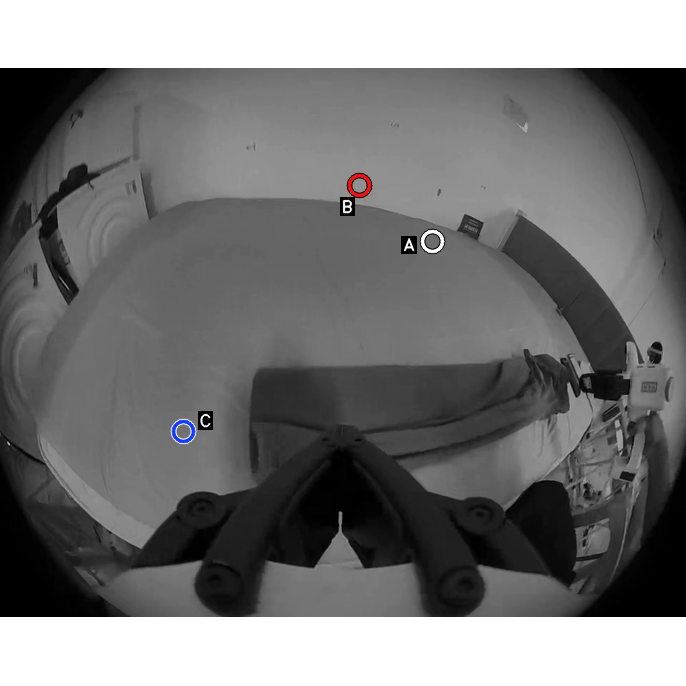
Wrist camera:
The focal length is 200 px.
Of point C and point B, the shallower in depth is point C.
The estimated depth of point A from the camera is 0.67m.
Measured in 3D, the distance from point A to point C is 0.88m.
